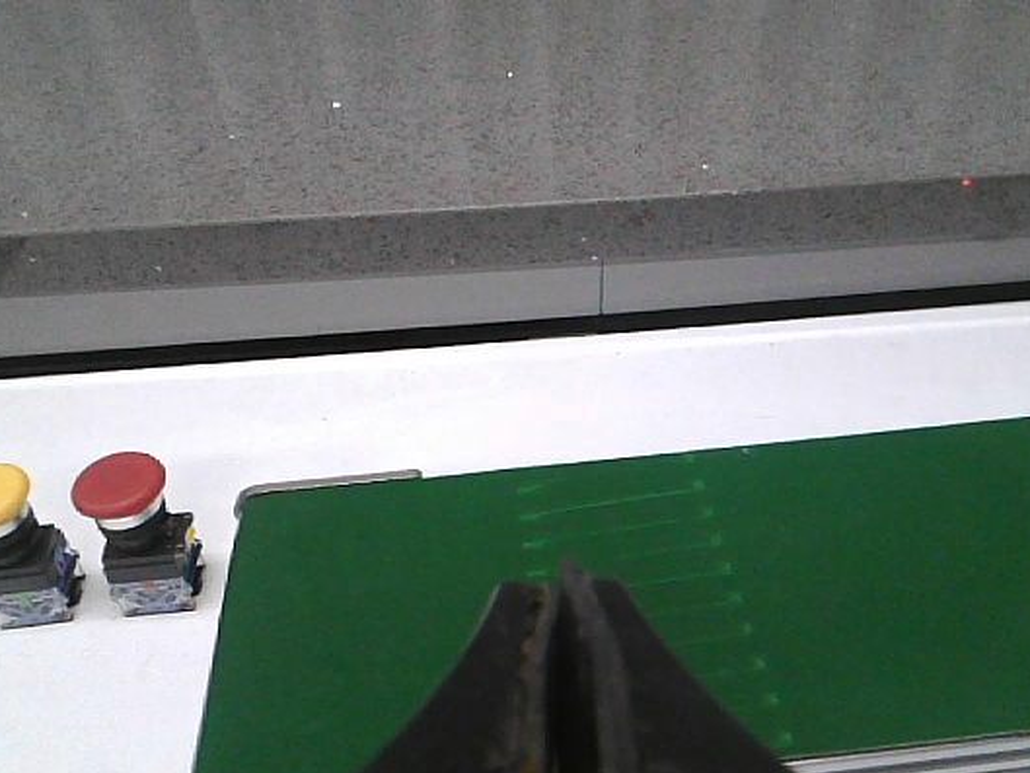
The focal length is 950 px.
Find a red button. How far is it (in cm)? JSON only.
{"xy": [119, 485], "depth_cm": 41.3}
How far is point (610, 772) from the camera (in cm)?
7.8
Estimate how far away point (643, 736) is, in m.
0.081
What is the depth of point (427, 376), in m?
0.579
